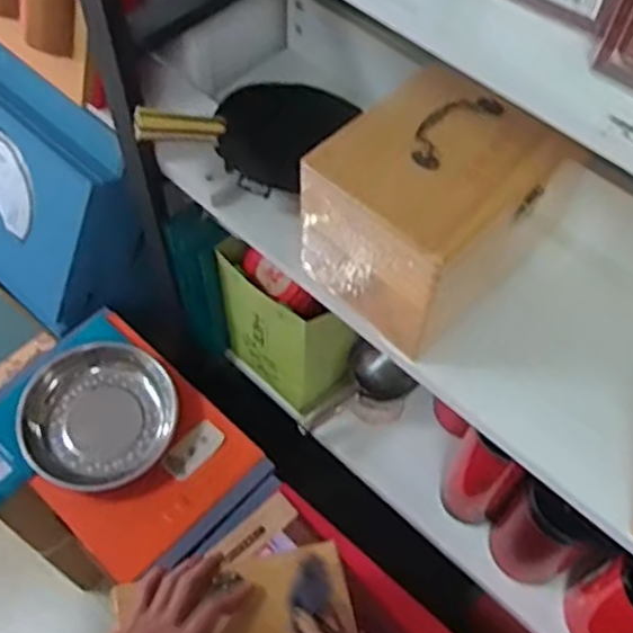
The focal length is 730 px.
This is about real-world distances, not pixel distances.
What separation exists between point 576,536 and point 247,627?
1.159 ft

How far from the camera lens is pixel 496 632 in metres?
1.225

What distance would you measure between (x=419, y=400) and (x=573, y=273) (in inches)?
12.82

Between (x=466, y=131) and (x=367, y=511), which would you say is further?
(x=367, y=511)

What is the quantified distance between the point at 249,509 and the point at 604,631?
431mm

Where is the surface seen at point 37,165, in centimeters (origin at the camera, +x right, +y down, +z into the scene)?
(-39.0, -21.2, 101.6)

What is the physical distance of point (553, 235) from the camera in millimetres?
732

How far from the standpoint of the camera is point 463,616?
127.1 centimetres

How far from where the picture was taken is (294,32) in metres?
0.881

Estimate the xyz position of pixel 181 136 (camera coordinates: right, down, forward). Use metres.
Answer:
(-0.135, -0.179, 0.728)

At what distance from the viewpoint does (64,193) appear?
0.986 m

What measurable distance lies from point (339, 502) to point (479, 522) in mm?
481

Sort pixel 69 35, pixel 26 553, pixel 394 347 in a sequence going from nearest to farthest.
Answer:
pixel 394 347
pixel 69 35
pixel 26 553

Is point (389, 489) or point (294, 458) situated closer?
point (389, 489)

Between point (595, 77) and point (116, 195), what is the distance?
29.17 inches

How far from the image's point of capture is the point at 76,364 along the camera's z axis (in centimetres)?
94.0

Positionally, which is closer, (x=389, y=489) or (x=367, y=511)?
(x=389, y=489)

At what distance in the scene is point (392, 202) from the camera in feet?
1.912

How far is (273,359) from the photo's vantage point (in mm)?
924

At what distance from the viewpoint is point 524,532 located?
0.812 metres

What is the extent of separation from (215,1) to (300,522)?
0.599 metres

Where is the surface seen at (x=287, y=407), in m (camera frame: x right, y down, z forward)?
(-0.037, 0.118, 0.939)

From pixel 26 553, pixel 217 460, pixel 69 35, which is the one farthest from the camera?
pixel 26 553
